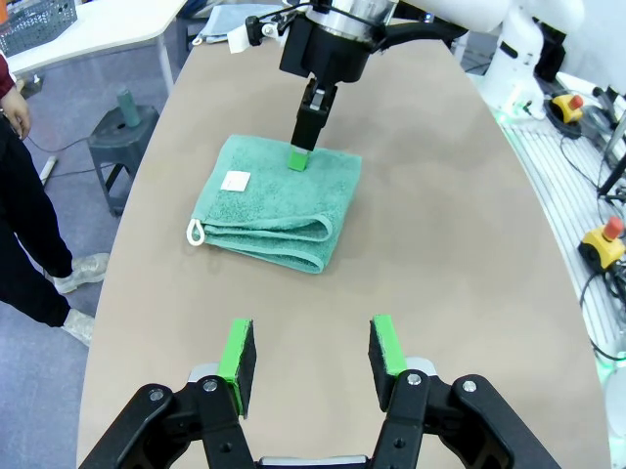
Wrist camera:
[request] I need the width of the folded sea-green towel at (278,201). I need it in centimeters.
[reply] Something like 18 centimeters.
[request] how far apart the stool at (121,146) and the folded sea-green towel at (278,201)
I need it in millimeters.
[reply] Roughly 1051 millimeters in a straight line.
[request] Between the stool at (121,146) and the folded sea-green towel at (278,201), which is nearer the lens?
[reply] It's the folded sea-green towel.
